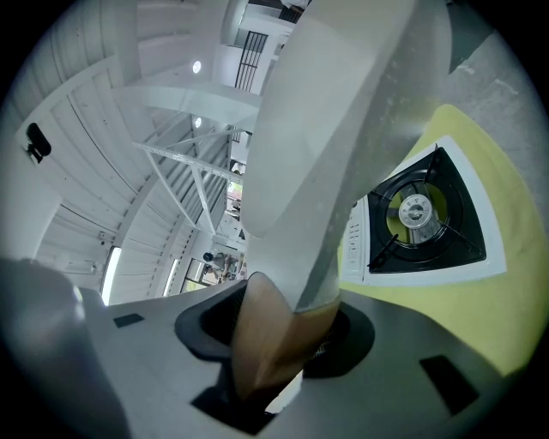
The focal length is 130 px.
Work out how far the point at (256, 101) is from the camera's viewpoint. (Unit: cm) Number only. 75.4
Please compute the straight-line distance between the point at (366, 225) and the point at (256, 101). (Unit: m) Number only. 1.060
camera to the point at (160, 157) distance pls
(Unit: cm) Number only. 80.9
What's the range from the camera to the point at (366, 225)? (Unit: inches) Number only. 11.1
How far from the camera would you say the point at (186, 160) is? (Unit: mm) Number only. 700
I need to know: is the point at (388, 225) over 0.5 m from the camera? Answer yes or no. no
